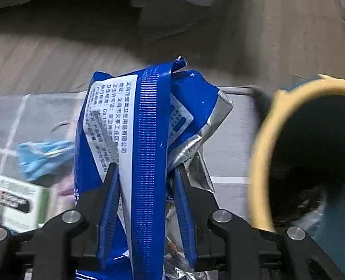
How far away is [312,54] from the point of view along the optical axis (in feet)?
1.925

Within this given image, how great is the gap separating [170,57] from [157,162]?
579mm

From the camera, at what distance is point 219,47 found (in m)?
0.632

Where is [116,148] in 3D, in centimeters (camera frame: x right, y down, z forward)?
(-2.6, 0.4, 11.3)

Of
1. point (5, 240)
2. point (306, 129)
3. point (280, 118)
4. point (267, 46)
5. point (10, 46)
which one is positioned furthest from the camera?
point (10, 46)

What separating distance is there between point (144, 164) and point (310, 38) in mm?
733

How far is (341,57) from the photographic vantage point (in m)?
0.571

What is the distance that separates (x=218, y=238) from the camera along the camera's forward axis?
0.077 meters

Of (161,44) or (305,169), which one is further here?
(161,44)

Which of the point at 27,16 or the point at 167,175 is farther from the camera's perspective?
the point at 27,16

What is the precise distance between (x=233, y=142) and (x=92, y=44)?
60.8 centimetres

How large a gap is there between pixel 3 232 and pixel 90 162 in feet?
0.235

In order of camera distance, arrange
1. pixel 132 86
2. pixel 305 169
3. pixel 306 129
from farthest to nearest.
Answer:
pixel 305 169 > pixel 306 129 > pixel 132 86

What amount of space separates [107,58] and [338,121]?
0.611 m

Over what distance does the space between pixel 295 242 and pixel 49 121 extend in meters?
0.356

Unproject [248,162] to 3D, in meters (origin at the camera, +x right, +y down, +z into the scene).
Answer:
(0.087, 0.027, 0.270)

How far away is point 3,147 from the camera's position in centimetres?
33.0

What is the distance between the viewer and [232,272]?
0.060 m

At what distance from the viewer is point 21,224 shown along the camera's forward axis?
26.3 cm

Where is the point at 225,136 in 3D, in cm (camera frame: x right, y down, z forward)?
(6.3, -0.4, 28.8)

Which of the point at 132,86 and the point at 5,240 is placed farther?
the point at 132,86

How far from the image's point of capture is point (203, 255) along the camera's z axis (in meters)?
0.071

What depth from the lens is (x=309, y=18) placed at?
0.636 meters
